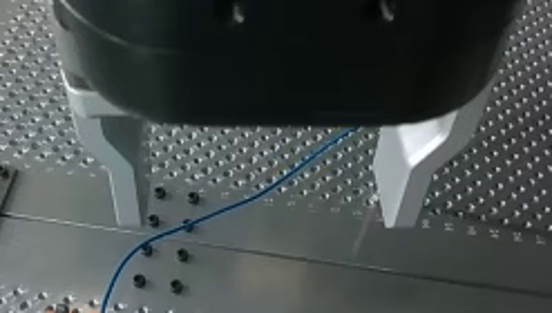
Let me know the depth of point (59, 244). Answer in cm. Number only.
54.9

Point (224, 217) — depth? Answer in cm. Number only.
58.8

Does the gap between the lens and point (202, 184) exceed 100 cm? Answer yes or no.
no

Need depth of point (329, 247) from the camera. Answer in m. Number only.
0.584

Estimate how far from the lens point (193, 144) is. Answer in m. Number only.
0.637

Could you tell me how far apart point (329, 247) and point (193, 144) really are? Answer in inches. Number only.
6.4

